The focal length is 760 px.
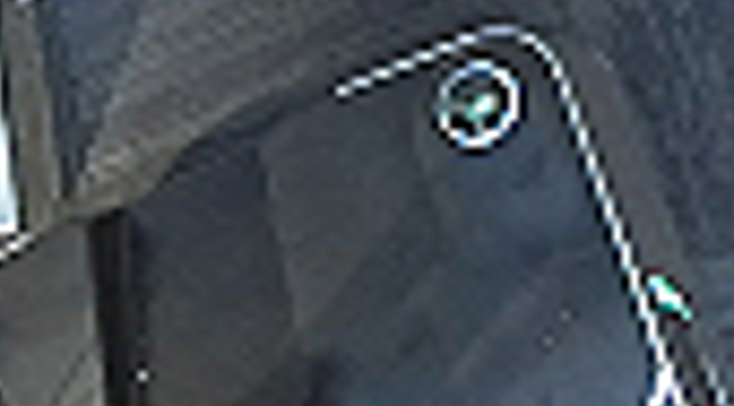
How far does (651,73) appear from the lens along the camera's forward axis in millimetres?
717

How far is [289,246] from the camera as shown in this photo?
55.7 cm

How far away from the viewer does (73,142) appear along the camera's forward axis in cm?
101.4

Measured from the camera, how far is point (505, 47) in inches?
19.76

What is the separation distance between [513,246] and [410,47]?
395 mm

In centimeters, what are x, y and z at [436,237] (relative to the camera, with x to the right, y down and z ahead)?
(4.5, 2.3, 50.4)

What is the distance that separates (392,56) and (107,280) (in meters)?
0.386

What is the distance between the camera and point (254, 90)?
0.899 meters

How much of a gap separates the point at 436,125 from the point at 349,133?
0.223ft

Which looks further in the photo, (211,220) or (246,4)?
(246,4)

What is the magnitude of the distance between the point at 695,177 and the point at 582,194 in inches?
11.14

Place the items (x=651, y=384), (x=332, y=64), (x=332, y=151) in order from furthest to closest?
1. (x=332, y=64)
2. (x=332, y=151)
3. (x=651, y=384)

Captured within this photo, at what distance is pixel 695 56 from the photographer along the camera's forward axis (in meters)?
0.702

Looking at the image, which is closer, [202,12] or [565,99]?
[565,99]

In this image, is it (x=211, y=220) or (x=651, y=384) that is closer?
(x=651, y=384)

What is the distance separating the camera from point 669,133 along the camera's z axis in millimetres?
707

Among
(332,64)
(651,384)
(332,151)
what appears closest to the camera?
(651,384)

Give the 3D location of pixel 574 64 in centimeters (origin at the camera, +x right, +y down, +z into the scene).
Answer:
(13.7, -9.1, 51.1)

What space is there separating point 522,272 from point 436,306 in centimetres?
6.1

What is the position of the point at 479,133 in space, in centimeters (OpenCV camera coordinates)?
(7.2, -4.5, 49.7)

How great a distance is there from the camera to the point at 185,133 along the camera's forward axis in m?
0.937

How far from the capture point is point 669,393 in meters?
0.426

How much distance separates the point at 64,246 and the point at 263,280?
7.89 inches
